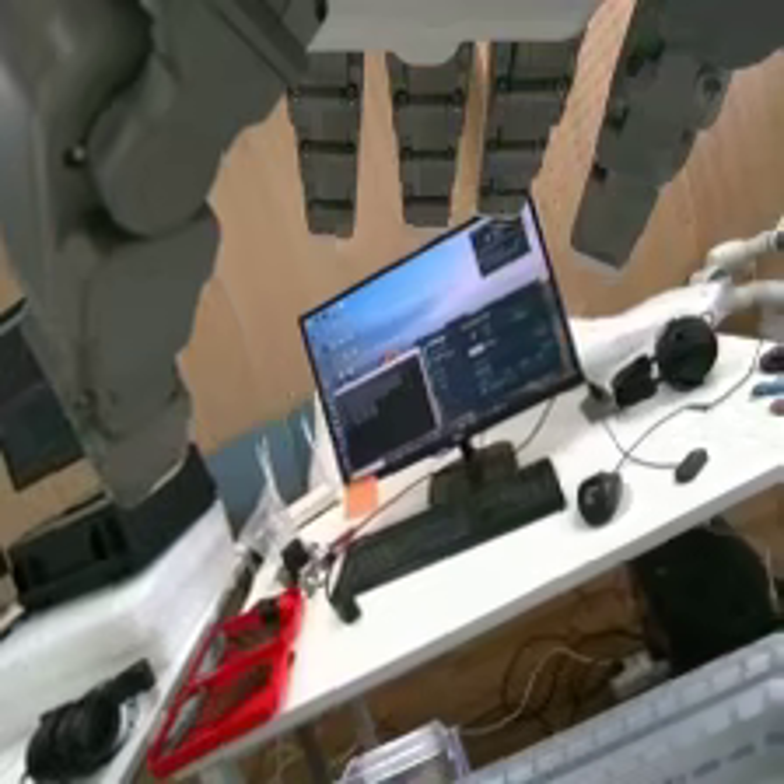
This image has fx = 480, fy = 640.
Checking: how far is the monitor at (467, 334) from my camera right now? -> 101.6 centimeters
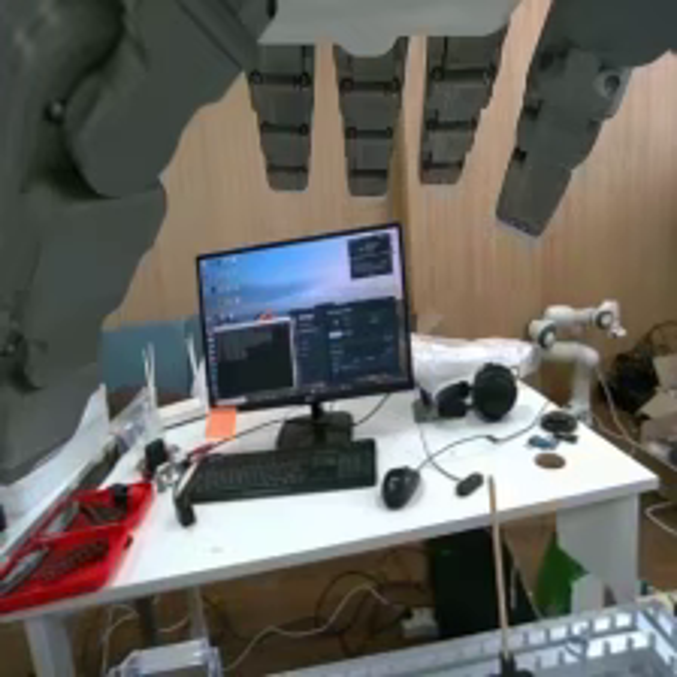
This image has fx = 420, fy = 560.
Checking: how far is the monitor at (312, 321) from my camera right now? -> 107.4 centimeters
